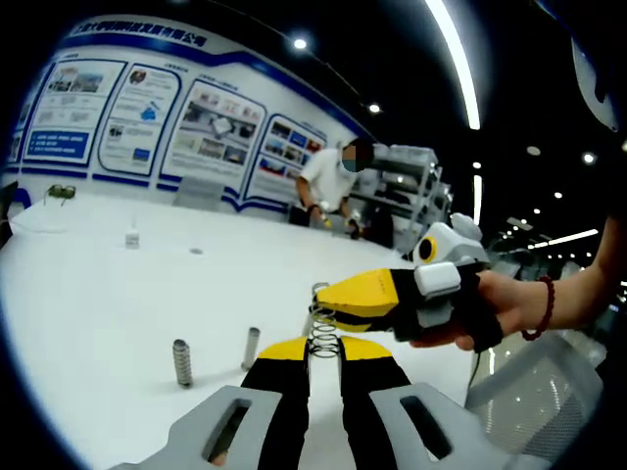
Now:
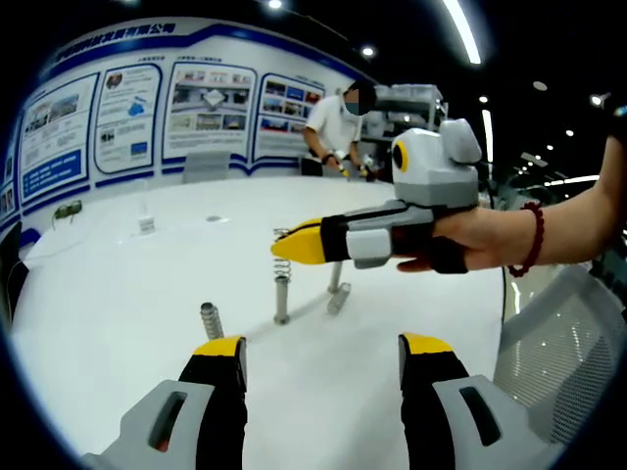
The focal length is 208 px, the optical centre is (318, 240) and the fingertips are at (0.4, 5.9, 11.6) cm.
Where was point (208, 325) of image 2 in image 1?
[178, 361]
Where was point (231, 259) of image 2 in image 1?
[208, 299]
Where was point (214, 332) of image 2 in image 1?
[183, 370]
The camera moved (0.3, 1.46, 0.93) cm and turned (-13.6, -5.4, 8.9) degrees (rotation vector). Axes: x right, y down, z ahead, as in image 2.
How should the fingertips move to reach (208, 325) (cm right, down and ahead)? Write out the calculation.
Match in image 1: (178, 361)
Lens distortion: too large to triangulate
Depth by eye ≈ 14.3 cm
Right of the camera ≈ -9.1 cm
Down from the camera ≈ 7.0 cm
Offset = (right, down, depth) − fingertips = (-9.1, 7.0, 14.3) − (0.4, 5.9, 11.6) = (-9.5, 1.1, 2.7) cm
Between the fingers? no
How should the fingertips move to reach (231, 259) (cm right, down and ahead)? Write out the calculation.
Match in image 1: (208, 299)
Lens distortion: too large to triangulate
Depth by eye ≈ 31.4 cm
Right of the camera ≈ -14.0 cm
Down from the camera ≈ 3.2 cm
Offset = (right, down, depth) − fingertips = (-14.0, 3.2, 31.4) − (0.4, 5.9, 11.6) = (-14.4, -2.7, 19.8) cm
Between the fingers? no
